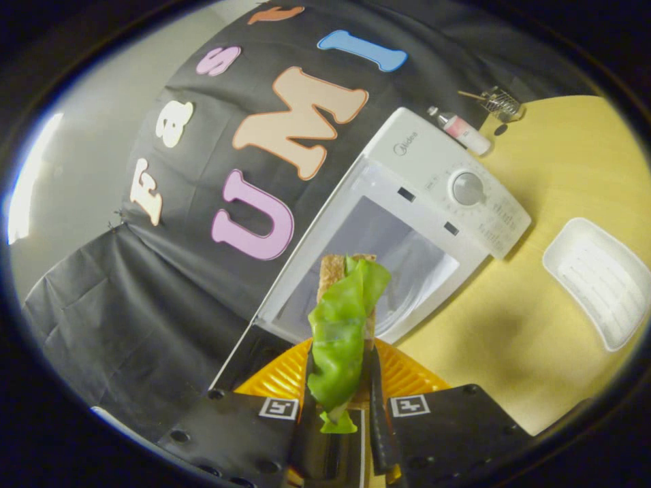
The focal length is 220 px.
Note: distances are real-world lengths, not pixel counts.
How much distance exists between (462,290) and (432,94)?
0.658 m

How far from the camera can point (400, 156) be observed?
201 mm

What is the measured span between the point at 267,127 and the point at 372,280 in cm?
65.7

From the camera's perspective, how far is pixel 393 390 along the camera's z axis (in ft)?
0.232

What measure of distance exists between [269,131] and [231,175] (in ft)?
0.681

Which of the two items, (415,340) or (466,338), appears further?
(415,340)

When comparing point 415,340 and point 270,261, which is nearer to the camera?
point 415,340

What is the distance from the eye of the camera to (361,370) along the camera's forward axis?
0.087 meters

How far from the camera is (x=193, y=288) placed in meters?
0.811

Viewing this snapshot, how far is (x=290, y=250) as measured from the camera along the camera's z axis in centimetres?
72.9

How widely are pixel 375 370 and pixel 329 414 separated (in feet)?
0.109

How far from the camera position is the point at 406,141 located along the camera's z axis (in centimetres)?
19.4

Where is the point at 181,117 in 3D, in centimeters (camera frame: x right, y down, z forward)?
(-59.2, -58.3, 59.2)

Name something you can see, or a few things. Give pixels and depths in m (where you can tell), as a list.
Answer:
- bottle (461,130): 0.381 m
- food (342,319): 0.105 m
- wire basket (500,103)
- white microwave (446,169): 0.200 m
- white tray (602,278)

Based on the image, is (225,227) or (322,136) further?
(225,227)

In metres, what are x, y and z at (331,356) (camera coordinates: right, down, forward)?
(0.002, 0.060, 0.090)

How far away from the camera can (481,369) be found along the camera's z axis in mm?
167

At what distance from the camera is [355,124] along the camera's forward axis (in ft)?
1.775
